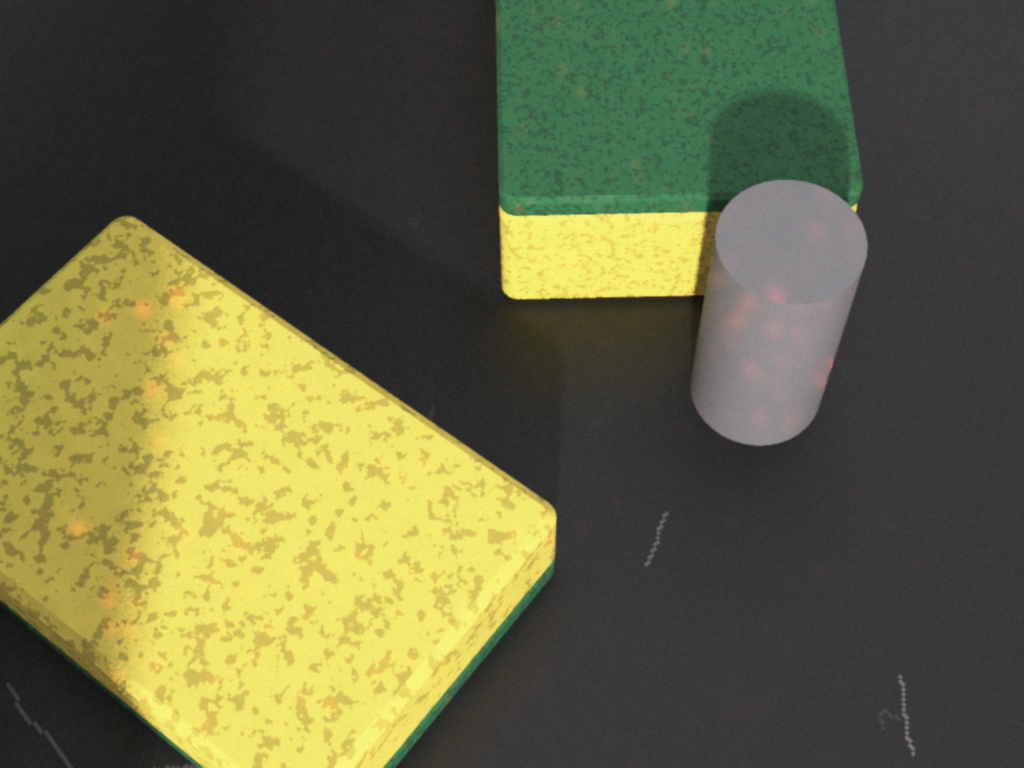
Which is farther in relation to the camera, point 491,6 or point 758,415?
point 491,6

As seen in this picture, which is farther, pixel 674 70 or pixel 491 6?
pixel 491 6

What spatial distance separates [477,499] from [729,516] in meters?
0.056

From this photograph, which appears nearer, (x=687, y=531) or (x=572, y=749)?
(x=572, y=749)

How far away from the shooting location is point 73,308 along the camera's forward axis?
316mm

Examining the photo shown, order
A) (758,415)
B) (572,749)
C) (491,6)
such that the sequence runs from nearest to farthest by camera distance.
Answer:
(572,749) → (758,415) → (491,6)

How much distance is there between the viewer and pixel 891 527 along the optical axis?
1.045ft

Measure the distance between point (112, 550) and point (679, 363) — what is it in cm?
12.2

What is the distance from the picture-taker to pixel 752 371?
0.996 feet

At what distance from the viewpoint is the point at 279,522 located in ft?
0.958

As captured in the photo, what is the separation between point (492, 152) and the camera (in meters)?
0.366

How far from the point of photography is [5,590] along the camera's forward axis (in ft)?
0.945

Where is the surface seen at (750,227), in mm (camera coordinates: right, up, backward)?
(43, 28, -290)

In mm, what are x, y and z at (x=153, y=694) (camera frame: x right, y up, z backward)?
(-62, -53, -276)

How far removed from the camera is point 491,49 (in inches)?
15.00

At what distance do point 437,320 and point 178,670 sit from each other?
3.94 inches

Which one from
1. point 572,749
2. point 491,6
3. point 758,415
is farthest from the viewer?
point 491,6

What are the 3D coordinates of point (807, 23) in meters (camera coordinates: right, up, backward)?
(0.062, 0.075, -0.335)

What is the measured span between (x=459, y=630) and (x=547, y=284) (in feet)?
0.286

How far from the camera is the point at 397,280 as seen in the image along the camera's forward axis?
0.349 meters

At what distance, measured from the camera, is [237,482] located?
0.296m

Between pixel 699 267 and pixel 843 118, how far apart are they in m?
0.042

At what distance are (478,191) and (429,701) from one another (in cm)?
12.3
